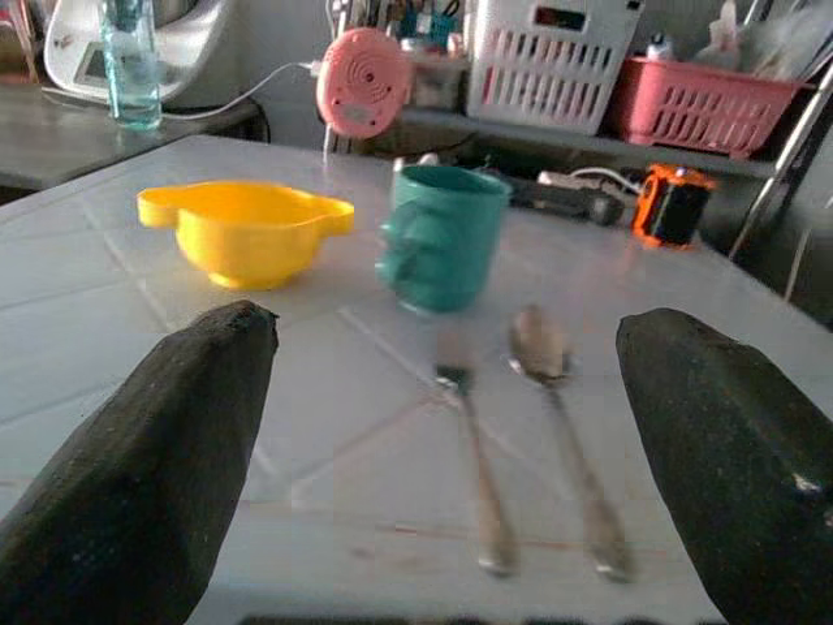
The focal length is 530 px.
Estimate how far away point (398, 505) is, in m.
0.222
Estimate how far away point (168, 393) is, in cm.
6.5
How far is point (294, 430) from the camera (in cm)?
25.4
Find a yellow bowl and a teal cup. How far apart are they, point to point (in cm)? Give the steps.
Yellow bowl: at (250, 233), depth ~ 33.1 cm
Teal cup: at (440, 231), depth ~ 34.1 cm
Offset in the image plane ~ 12.0 cm
Depth offset = 34.1 - 33.1 = 1.0 cm
Total distance = sqrt(offset in the image plane**2 + depth offset**2) = sqrt(12.0**2 + 1.0**2) = 12.0 cm
